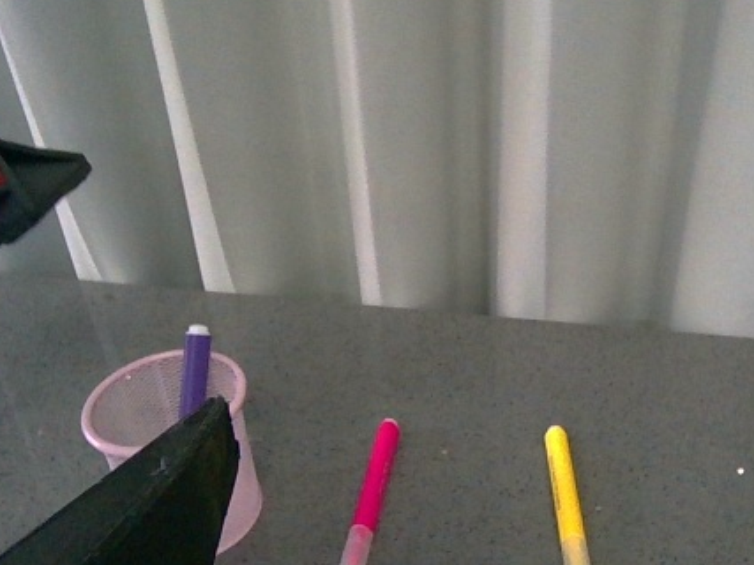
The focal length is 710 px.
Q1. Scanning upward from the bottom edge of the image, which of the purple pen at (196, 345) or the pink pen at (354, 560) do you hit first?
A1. The pink pen.

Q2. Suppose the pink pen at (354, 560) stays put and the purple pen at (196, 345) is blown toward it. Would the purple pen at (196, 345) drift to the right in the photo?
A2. Yes.

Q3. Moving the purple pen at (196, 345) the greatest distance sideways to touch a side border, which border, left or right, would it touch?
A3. Right.

